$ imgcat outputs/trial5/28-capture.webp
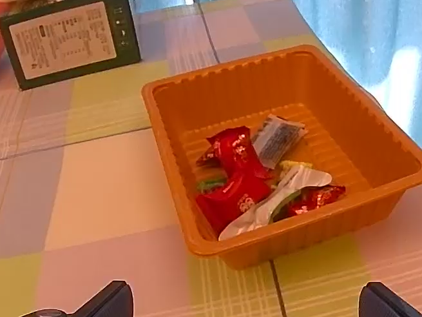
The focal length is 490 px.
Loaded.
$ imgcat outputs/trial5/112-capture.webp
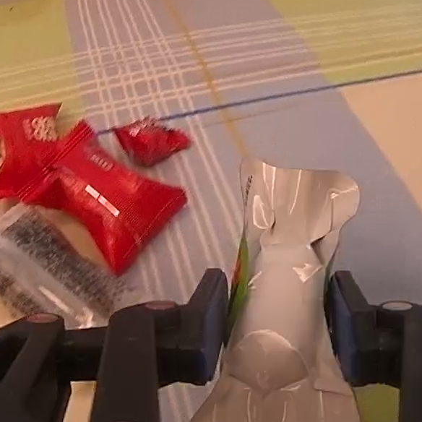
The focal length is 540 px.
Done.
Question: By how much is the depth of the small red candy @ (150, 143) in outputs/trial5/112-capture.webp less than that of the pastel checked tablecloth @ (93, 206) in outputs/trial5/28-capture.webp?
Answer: 0.23 metres.

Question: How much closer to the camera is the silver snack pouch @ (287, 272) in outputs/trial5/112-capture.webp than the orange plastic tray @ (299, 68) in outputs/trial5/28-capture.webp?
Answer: 0.43 metres.

